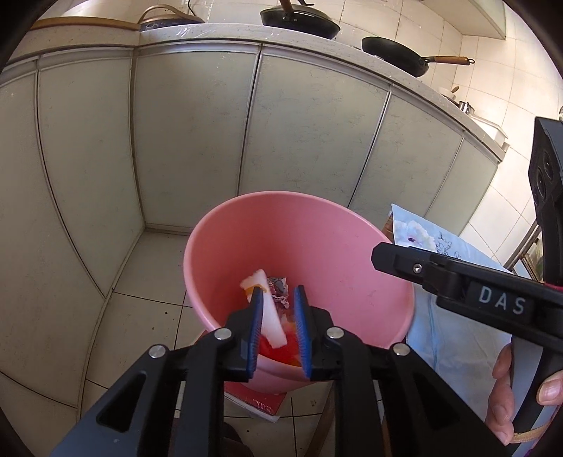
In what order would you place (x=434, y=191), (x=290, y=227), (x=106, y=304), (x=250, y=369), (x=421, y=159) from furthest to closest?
(x=434, y=191), (x=421, y=159), (x=106, y=304), (x=290, y=227), (x=250, y=369)

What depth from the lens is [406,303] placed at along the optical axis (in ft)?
0.564

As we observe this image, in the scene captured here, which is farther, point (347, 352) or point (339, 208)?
point (339, 208)

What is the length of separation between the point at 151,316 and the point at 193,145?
54.4cm

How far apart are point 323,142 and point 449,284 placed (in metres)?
0.634

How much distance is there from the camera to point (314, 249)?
1.017ft

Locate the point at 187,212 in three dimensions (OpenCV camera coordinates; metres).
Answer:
(-0.343, -0.096, 0.749)

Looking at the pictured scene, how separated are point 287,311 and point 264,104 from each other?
53.2 cm

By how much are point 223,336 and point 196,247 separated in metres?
0.121

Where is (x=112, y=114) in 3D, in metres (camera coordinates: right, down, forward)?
(-0.465, -0.344, 0.392)

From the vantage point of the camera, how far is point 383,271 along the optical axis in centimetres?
12.8

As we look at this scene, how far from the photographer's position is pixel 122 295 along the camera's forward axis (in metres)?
0.565

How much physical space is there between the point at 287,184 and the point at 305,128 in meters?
0.196

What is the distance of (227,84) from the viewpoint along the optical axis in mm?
475

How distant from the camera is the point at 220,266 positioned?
0.248 m

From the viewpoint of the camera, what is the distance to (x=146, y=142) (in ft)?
1.826

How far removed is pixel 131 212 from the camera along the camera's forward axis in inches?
25.36

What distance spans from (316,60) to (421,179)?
0.577 meters

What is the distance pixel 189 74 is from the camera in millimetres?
439

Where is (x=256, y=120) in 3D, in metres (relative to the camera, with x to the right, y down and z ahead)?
(-0.069, -0.340, 0.556)

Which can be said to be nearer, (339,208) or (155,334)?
(339,208)

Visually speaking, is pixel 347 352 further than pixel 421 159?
No

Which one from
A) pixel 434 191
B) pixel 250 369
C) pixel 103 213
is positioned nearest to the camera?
pixel 250 369
